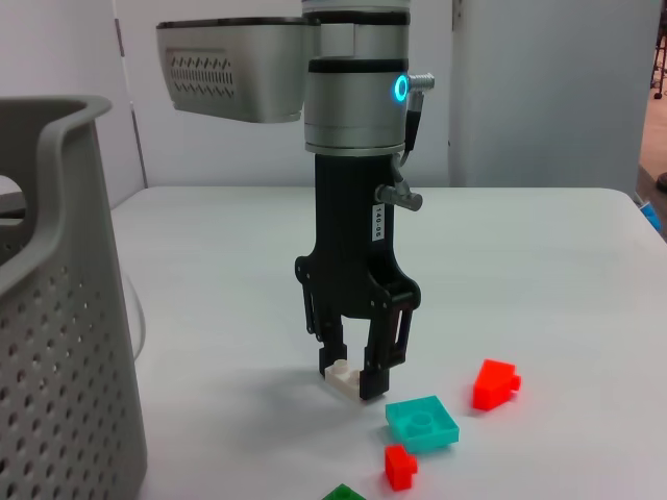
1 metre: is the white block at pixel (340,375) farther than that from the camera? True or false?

false

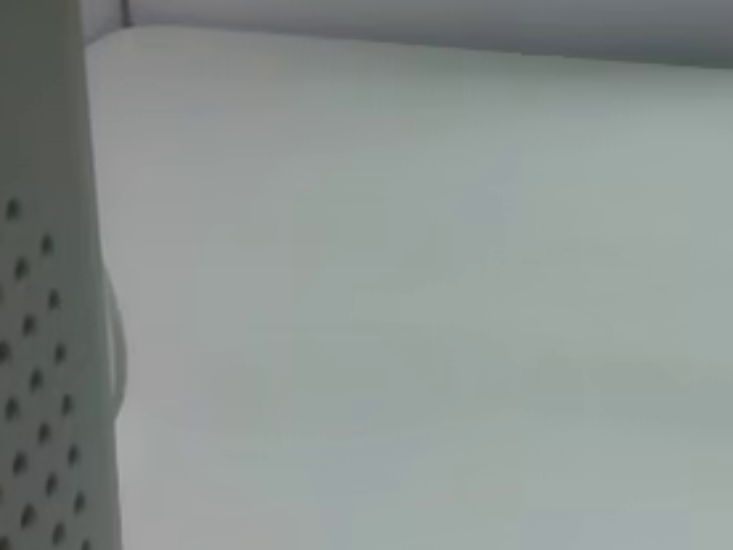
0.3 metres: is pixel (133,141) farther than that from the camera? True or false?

true

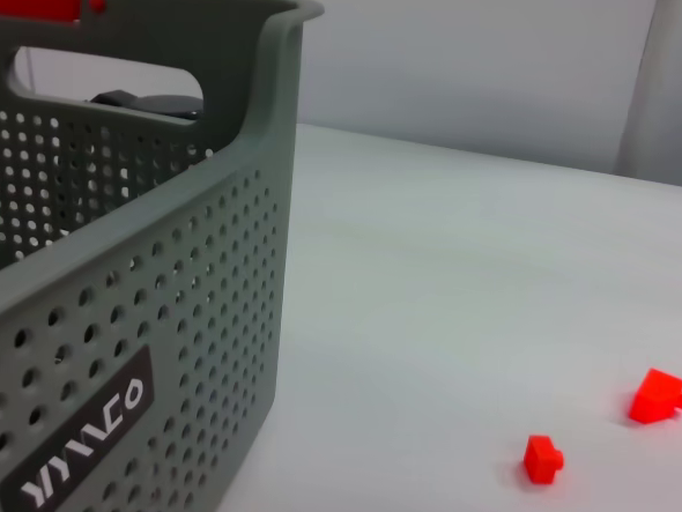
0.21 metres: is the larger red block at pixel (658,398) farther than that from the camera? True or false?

true

